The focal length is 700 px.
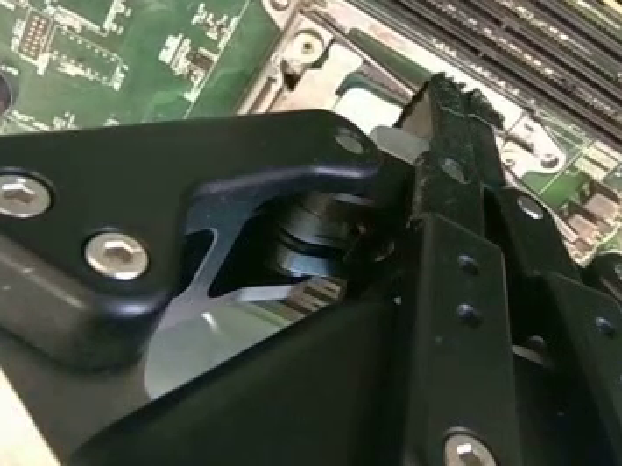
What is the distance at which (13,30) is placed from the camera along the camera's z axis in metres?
0.207

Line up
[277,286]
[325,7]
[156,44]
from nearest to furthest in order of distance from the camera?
[277,286] < [325,7] < [156,44]

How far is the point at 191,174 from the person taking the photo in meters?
0.088

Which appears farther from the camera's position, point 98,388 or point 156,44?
point 156,44

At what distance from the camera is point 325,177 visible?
102 mm

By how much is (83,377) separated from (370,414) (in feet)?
0.094

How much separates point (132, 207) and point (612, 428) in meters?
0.057

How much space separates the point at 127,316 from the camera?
0.070 m

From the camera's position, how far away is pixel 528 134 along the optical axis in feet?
0.654

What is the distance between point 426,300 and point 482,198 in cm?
3.9

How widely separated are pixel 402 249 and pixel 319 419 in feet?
0.110

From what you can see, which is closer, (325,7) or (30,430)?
(30,430)

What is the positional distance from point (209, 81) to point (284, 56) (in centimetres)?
2.7

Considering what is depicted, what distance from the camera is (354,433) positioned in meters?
0.071

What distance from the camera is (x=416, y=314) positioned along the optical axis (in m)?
0.080

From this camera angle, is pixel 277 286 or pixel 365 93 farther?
pixel 365 93

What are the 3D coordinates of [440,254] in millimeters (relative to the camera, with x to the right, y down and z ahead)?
(17, 3, 90)

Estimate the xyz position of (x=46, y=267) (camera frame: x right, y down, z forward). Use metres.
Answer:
(-0.025, 0.003, 0.069)

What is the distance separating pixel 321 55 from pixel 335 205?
0.094m

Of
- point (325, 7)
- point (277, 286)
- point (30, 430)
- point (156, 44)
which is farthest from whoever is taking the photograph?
point (156, 44)

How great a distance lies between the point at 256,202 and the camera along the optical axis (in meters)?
0.096

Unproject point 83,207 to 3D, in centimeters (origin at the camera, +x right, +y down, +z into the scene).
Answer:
(-2.4, -0.3, 7.7)

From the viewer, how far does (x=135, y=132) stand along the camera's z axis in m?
0.090
